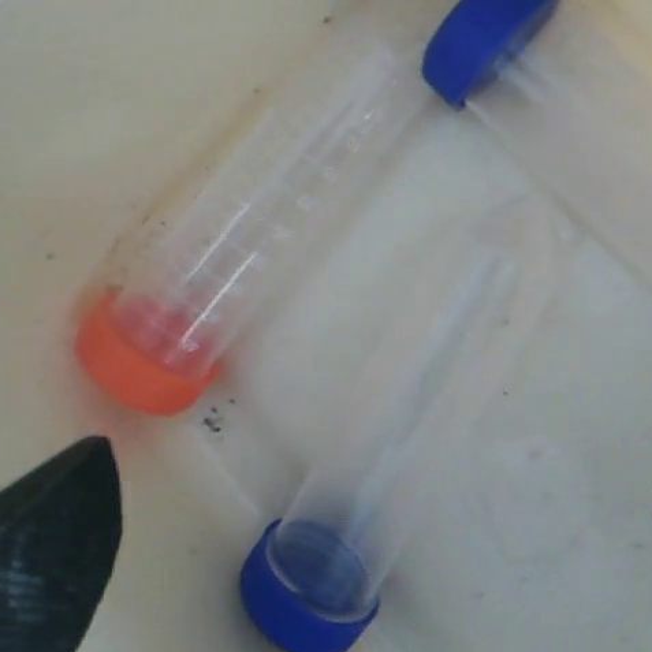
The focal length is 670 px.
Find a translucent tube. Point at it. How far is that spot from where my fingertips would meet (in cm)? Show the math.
Where the fingertips would meet: pixel (389, 479), depth ≈ 12.0 cm
Translucent tube: pixel (152, 345), depth ≈ 16.4 cm
Forward = object depth - fingertip depth = 16.4 - 12.0 = 4.4 cm
Right of the fingertips ≈ -5.8 cm
Down from the fingertips ≈ -2.1 cm
Total distance = √(forward² + right² + down²) = √(4.4² + (-5.8)² + (-2.1)²) = 7.6 cm
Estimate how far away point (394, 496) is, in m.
0.182
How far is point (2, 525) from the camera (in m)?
0.081
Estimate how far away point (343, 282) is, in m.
0.180
